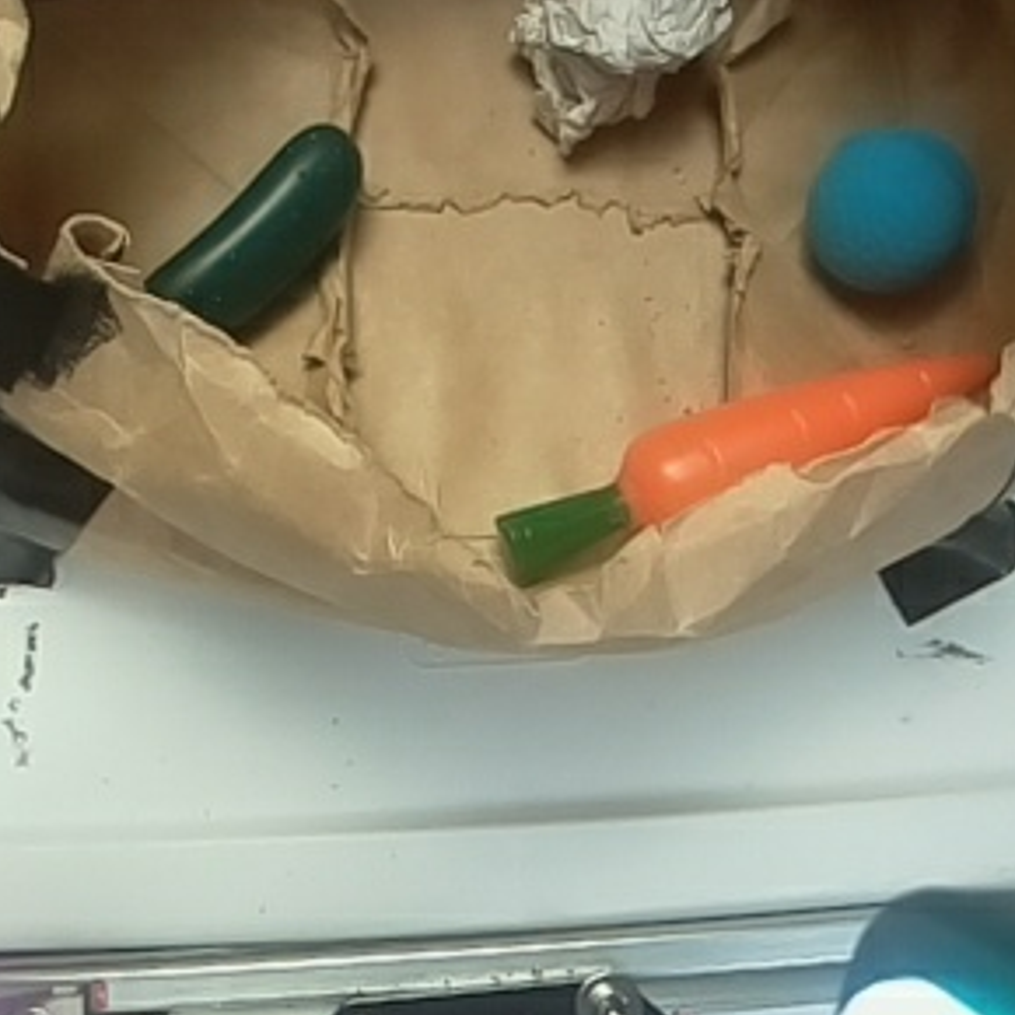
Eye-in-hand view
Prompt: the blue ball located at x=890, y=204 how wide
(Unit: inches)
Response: 1.5

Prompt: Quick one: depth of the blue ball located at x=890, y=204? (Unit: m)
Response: 0.262

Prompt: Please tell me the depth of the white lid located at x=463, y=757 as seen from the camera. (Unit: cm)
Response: 28.6

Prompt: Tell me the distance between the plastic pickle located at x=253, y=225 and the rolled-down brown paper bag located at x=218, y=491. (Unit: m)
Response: 0.119

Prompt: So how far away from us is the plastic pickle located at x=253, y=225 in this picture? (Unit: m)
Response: 0.275

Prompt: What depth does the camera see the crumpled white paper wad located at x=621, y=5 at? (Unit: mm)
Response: 261

